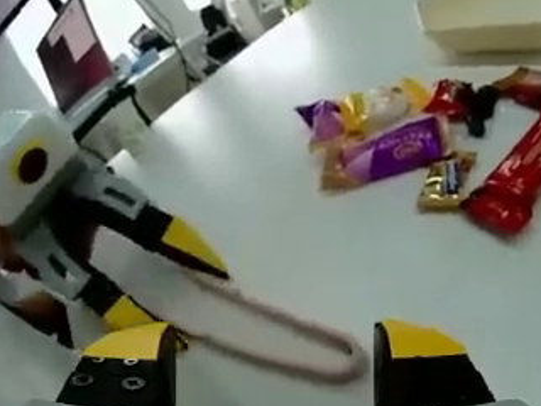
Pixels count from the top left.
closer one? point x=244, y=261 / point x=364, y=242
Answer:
It's point x=364, y=242.
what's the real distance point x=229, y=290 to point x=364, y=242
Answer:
Roughly 88 mm.
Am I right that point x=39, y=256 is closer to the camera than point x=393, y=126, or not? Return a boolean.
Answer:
True
